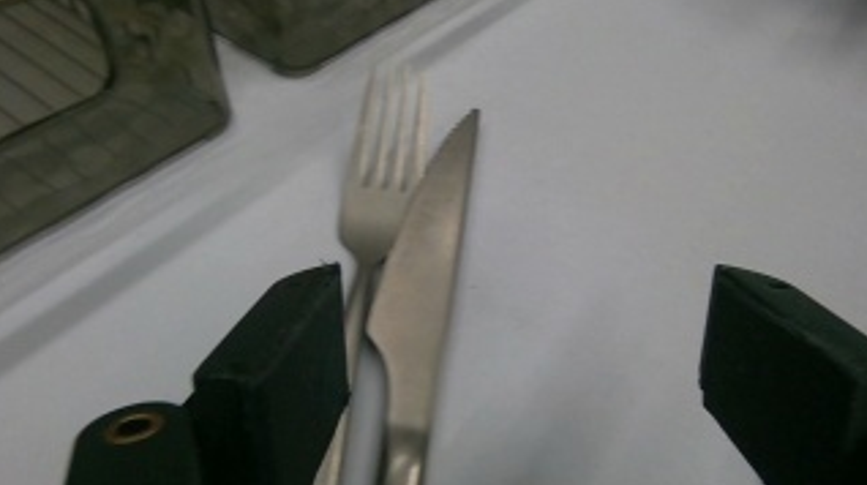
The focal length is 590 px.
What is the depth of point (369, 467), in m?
0.136
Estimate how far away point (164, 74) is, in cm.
17.0
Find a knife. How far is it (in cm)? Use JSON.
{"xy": [407, 322], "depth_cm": 15.9}
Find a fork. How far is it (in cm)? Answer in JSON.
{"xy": [388, 164], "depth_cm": 19.5}
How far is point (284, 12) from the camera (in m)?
0.202
